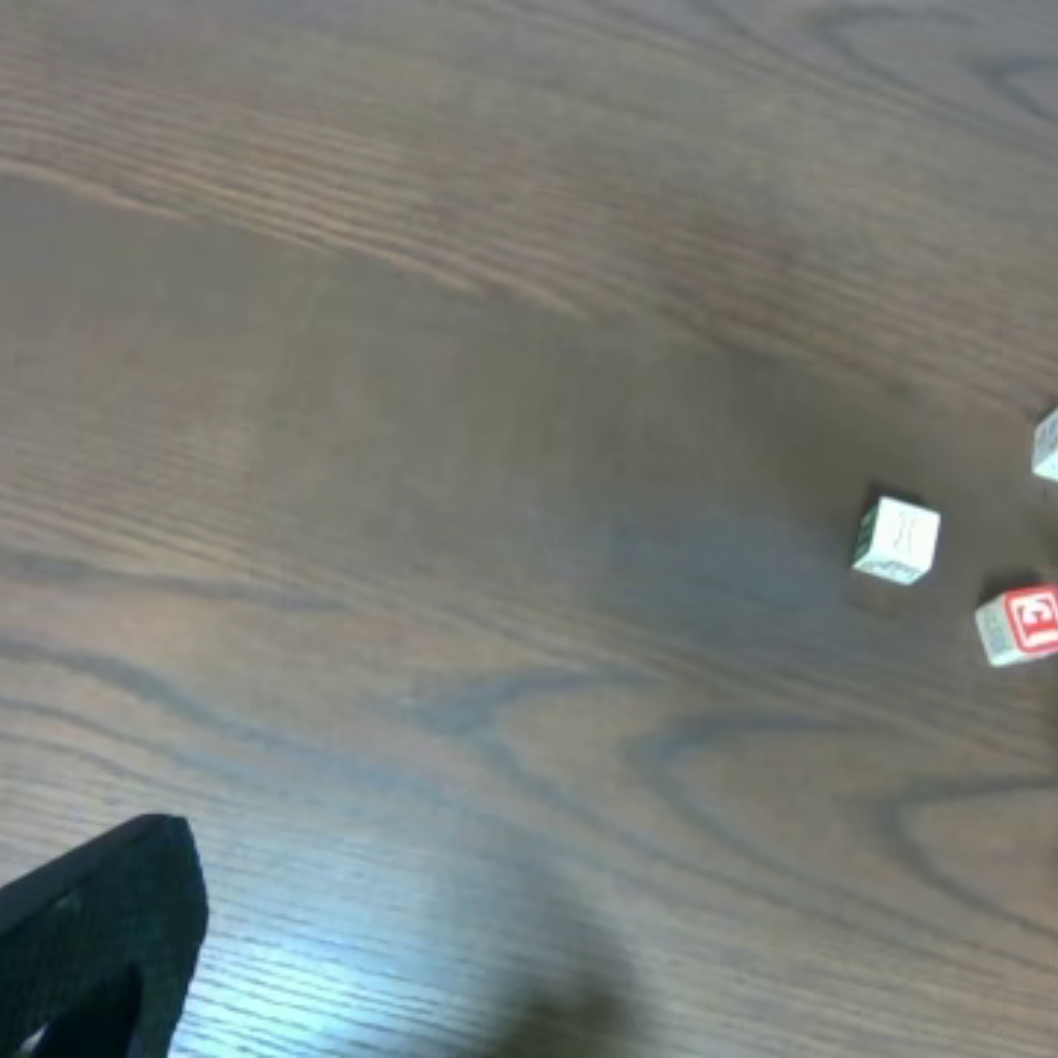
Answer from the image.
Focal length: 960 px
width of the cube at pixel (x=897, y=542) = 0.035 m
